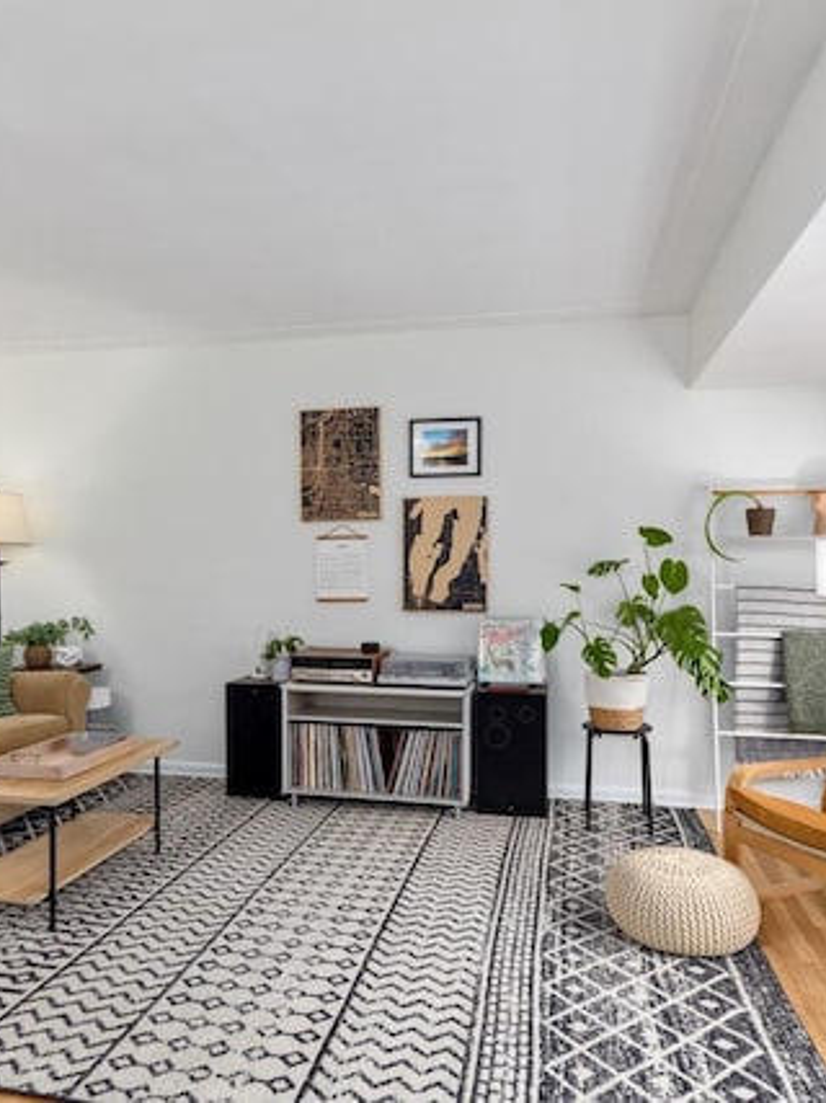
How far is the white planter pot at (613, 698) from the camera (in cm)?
371.7
